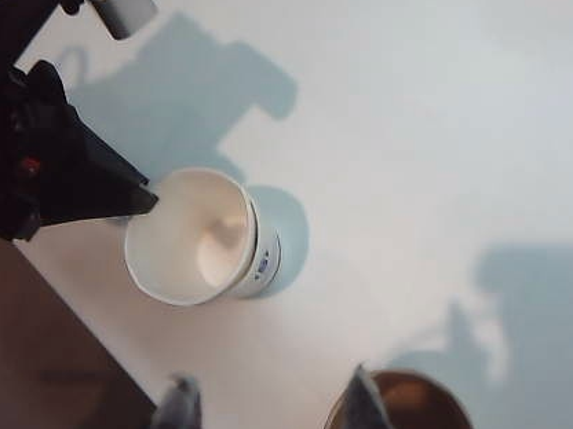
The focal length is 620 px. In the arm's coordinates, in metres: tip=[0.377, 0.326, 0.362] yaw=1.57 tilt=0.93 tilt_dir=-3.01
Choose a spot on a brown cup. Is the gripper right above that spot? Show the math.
Brown cup: pixel (426, 414)
Spot straight below the gripper: (412, 383)
Gap right in the picture ≈ 0.006 m
Gap up in the picture ≈ -0.017 m
Picture right, in the arm's axes = (cos(yaw), sin(yaw)) = (cos(1.57), sin(1.57)) = (0.001, 1.000)
Picture up, in the arm's axes = (-sin(yaw), cos(yaw)) = (-1.000, 0.001)
Move = gap right * picture right + gap up * picture up = 0.006 * (0.001, 1.000) + (-0.017) * (-1.000, 0.001) = (0.017, 0.006) m
Goal = tip + move = (0.377, 0.326) + (0.017, 0.006) = (0.394, 0.332) m
Distance to move = sqrt(0.017^2 + 0.006^2) = 0.018 m
Lined up (within 0.02 m)? 0.018 < 0.02, so yes
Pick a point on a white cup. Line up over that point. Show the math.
White cup: pixel (205, 245)
Spot straight below the gripper: (412, 383)
Gap right in the picture ≈ -0.136 m
Gap up in the picture ≈ 0.083 m
Picture right, in the arm's axes = (cos(yaw), sin(yaw)) = (cos(1.57), sin(1.57)) = (0.001, 1.000)
Picture up, in the arm's axes = (-sin(yaw), cos(yaw)) = (-1.000, 0.001)
Move = gap right * picture right + gap up * picture up = -0.136 * (0.001, 1.000) + 0.083 * (-1.000, 0.001) = (-0.083, -0.136) m
Goal = tip + move = (0.377, 0.326) + (-0.083, -0.136) = (0.294, 0.190) m
Distance to move = sqrt((-0.083)^2 + (-0.136)^2) = 0.159 m
Lined up before moving (within 0.02 m)? 0.159 >= 0.02, so no
